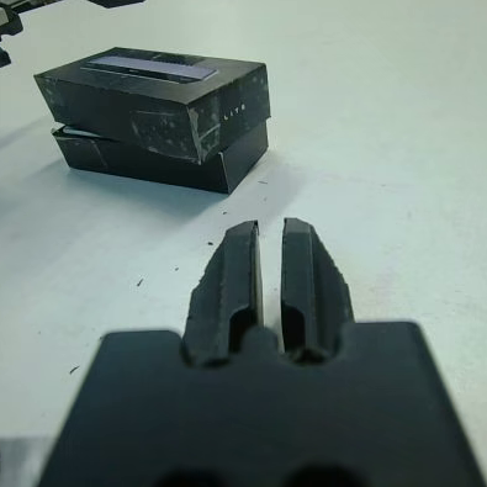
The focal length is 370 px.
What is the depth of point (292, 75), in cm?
29.5
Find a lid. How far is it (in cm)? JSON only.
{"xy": [155, 93], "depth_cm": 15.7}
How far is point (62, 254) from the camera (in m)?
0.157
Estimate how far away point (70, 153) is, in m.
0.203
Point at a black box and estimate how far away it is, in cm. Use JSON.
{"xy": [174, 163], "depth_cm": 18.0}
